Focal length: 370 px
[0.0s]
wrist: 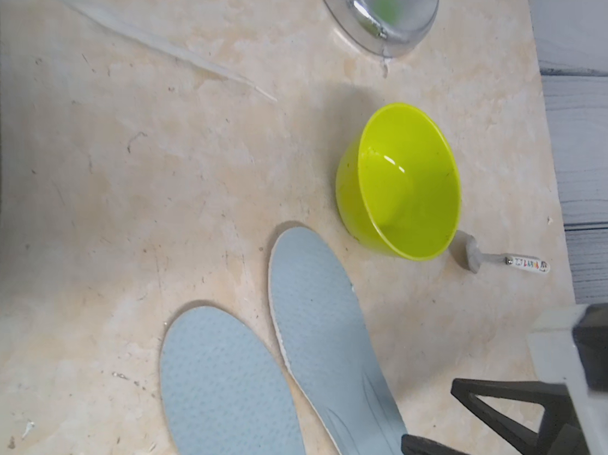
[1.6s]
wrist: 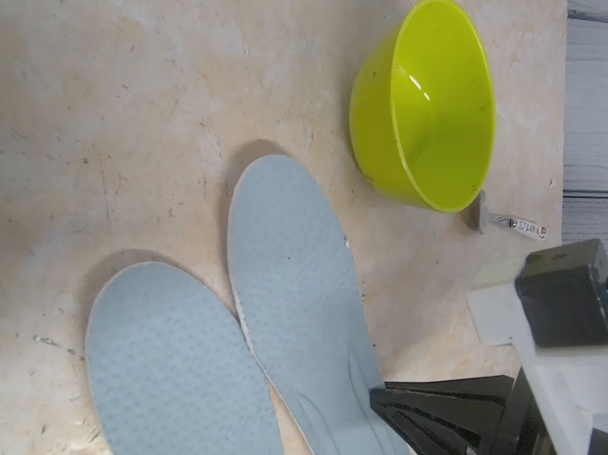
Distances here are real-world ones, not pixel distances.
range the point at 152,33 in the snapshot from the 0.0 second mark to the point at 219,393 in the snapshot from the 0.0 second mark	22 centimeters
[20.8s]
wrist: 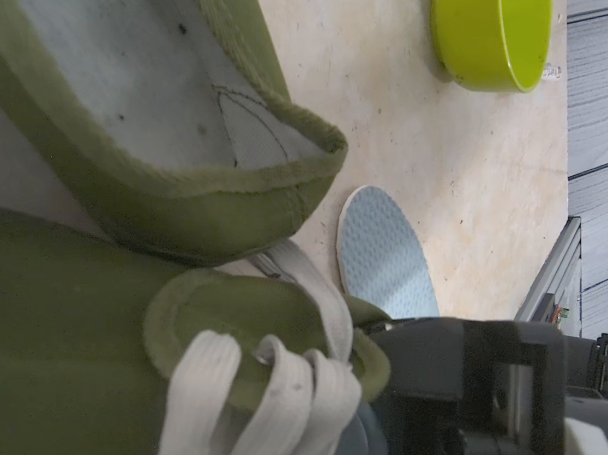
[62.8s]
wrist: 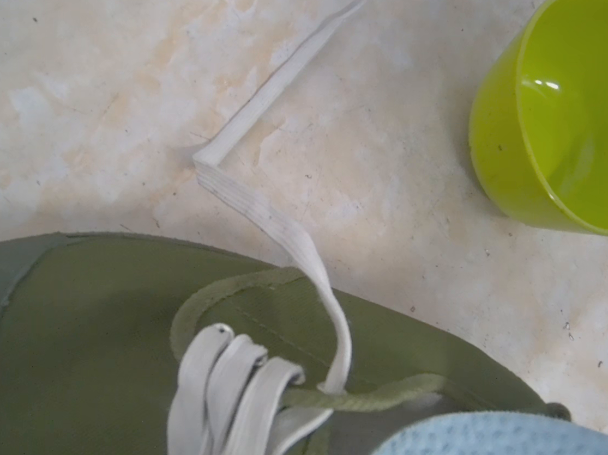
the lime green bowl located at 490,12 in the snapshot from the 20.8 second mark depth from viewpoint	24 centimeters
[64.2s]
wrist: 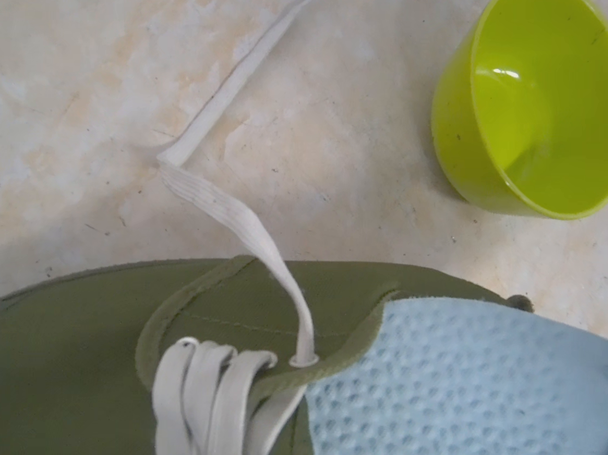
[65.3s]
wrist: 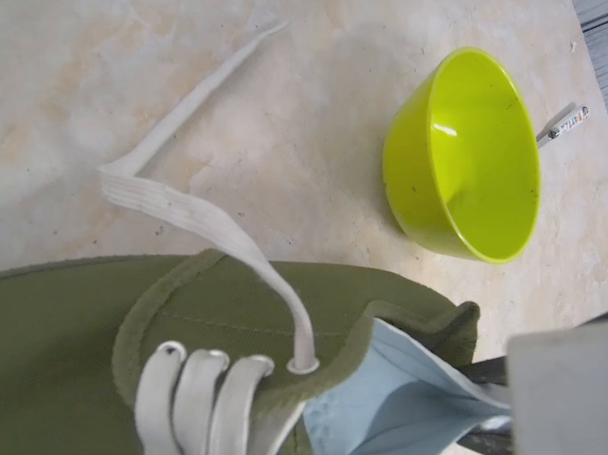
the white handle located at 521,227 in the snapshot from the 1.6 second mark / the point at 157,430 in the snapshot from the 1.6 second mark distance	41 centimeters
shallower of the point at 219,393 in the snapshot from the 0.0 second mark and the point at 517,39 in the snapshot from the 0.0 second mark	The point at 219,393 in the snapshot from the 0.0 second mark
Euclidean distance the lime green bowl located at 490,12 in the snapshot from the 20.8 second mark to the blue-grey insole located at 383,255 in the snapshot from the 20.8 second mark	15 centimeters
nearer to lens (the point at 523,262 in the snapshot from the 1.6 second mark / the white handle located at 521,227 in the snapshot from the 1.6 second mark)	The point at 523,262 in the snapshot from the 1.6 second mark
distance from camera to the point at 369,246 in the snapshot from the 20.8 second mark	23 centimeters
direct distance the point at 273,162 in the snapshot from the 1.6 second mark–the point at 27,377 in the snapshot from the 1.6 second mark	15 centimeters
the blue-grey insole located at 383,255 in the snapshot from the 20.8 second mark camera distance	24 centimeters
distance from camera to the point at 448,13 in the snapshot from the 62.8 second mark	24 centimeters
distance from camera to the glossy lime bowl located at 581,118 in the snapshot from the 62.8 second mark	24 centimeters
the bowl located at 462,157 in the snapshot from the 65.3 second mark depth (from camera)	26 centimeters
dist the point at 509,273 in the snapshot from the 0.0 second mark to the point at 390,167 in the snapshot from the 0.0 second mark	23 centimeters
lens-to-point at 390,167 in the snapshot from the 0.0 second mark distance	34 centimeters
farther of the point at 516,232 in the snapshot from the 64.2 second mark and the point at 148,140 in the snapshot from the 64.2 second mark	The point at 516,232 in the snapshot from the 64.2 second mark
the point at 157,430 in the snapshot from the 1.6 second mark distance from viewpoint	16 centimeters
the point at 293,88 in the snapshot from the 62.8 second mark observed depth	19 centimeters
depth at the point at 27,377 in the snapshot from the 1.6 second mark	13 centimeters
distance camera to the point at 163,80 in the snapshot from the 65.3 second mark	16 centimeters
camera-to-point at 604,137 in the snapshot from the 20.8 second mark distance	64 centimeters
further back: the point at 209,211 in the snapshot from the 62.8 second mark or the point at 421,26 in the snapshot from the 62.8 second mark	The point at 421,26 in the snapshot from the 62.8 second mark
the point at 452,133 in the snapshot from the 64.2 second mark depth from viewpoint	20 centimeters
